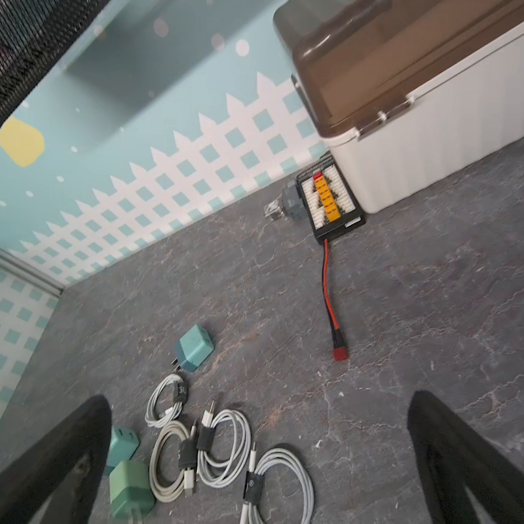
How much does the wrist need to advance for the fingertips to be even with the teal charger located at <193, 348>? 24.1 centimetres
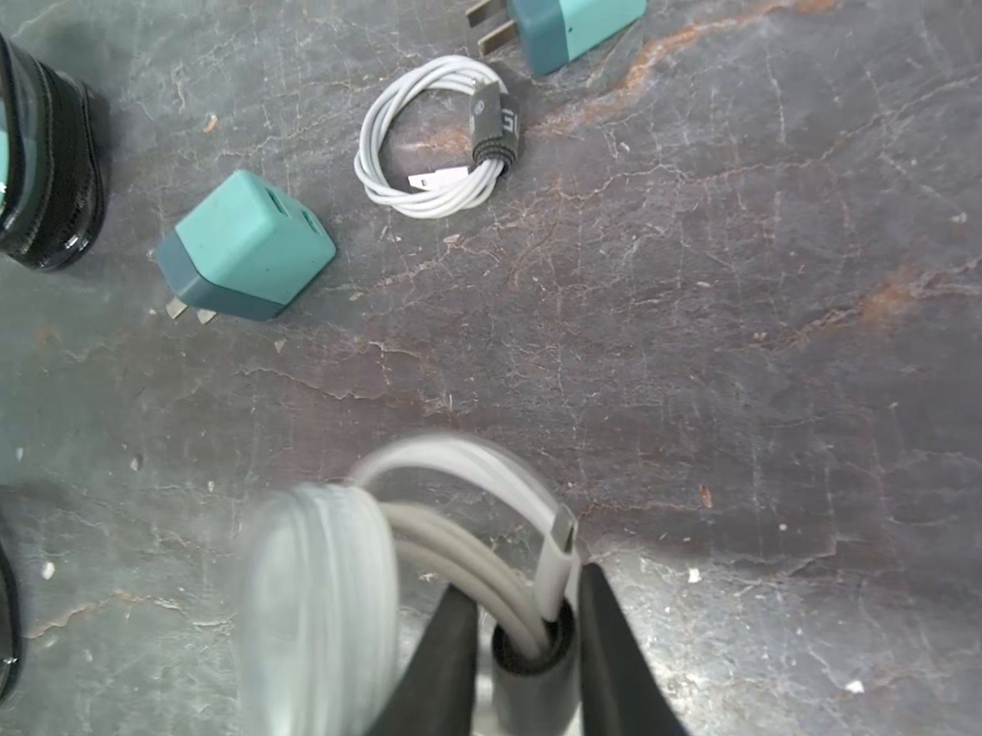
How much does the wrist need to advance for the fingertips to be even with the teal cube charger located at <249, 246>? 8.7 centimetres
